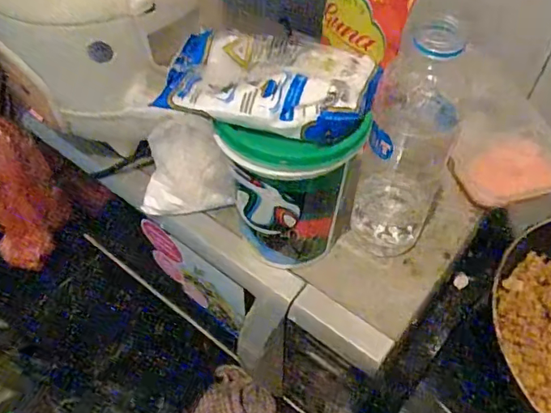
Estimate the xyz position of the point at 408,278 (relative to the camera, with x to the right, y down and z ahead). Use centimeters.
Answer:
(11.6, 6.3, 43.7)

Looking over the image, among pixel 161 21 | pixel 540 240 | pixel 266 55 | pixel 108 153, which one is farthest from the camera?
pixel 540 240

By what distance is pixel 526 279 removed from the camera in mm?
532

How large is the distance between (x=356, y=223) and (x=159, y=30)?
9.28 inches

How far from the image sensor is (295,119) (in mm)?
309

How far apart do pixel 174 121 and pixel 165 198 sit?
0.237ft

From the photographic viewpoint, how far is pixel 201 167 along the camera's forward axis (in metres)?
0.446

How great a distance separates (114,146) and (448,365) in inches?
16.17

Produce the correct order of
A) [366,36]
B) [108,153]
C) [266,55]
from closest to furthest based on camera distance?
1. [266,55]
2. [366,36]
3. [108,153]

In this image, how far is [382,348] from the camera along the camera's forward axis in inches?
15.74

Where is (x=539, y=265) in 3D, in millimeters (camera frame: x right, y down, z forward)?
(284, 63, 543)

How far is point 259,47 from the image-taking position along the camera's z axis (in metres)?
0.351

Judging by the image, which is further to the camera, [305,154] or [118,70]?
[118,70]

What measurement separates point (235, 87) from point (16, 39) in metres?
0.191

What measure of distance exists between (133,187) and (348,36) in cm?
26.3

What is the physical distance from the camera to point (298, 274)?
43.6 centimetres

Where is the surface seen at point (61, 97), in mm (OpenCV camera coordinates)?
(-188, -96, 436)

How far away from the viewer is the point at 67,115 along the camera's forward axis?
1.466 ft

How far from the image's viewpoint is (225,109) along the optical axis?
0.309 m

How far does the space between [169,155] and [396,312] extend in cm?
24.0

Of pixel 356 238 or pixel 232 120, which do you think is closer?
pixel 232 120

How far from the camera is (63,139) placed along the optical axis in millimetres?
466

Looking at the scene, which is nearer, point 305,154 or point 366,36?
point 305,154
